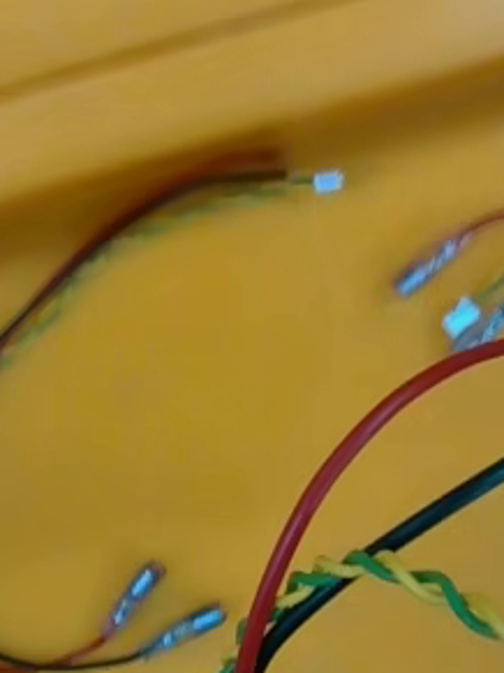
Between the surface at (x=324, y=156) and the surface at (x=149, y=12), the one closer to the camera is the surface at (x=149, y=12).
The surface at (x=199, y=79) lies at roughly 0.143 m from the camera.
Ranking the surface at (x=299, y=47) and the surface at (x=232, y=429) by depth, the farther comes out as the surface at (x=232, y=429).
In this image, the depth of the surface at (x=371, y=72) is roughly 0.145 m.
